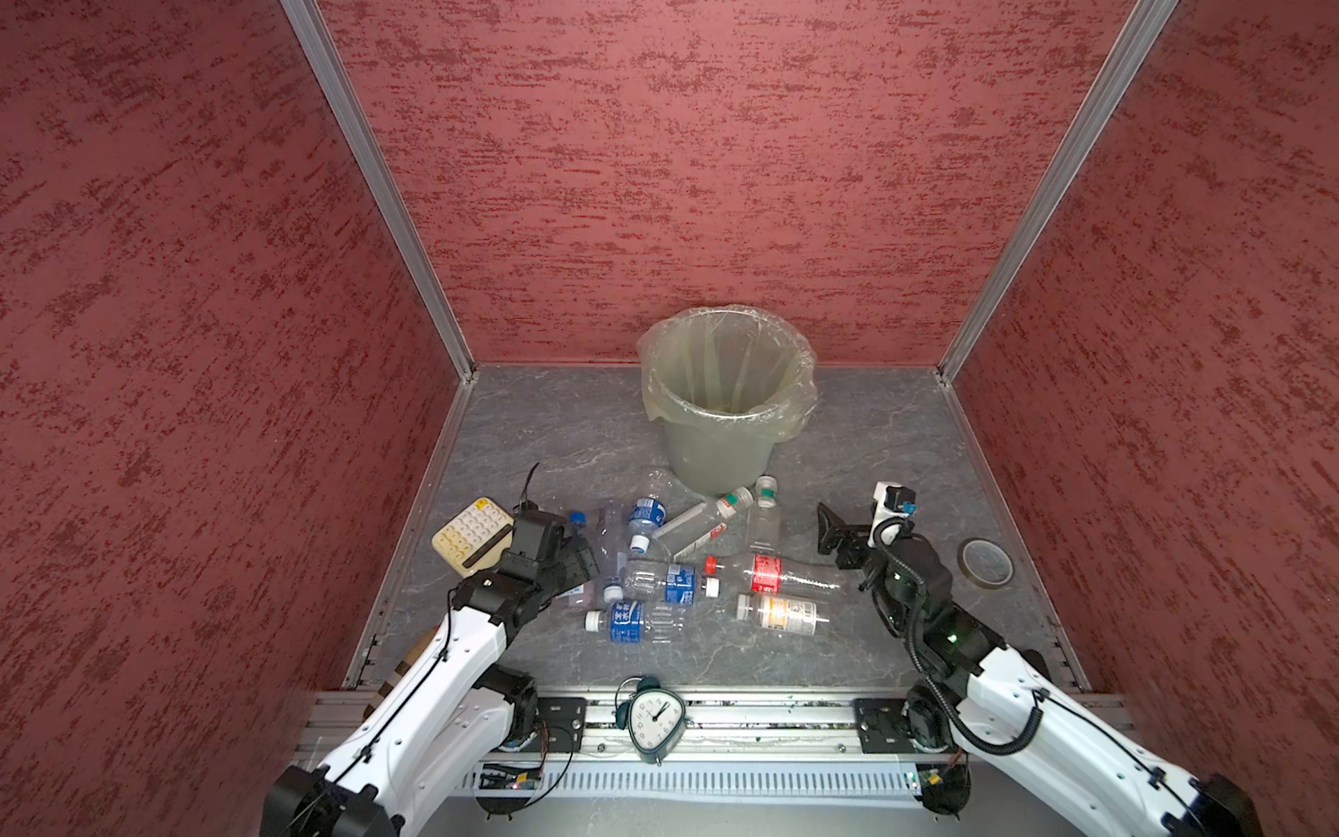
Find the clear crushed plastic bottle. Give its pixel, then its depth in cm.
(612, 522), 94.5 cm
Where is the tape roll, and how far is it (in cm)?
(984, 559), 93.6 cm
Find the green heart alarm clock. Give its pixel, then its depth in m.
(653, 715), 0.731 m
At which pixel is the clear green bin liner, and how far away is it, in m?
(754, 367), 0.973 m
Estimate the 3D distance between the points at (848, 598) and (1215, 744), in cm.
46.5
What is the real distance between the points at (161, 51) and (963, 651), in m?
1.103
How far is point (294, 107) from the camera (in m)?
0.727
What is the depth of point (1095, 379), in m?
0.831
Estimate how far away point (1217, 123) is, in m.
0.641
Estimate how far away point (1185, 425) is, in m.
0.678
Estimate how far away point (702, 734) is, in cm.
75.9
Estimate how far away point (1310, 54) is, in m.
0.545
